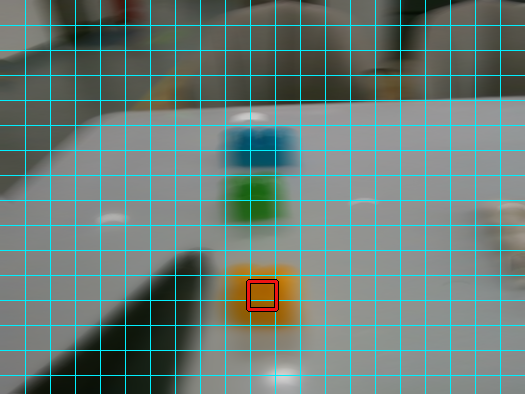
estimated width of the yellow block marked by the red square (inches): 2.6
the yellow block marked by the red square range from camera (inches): 14.5
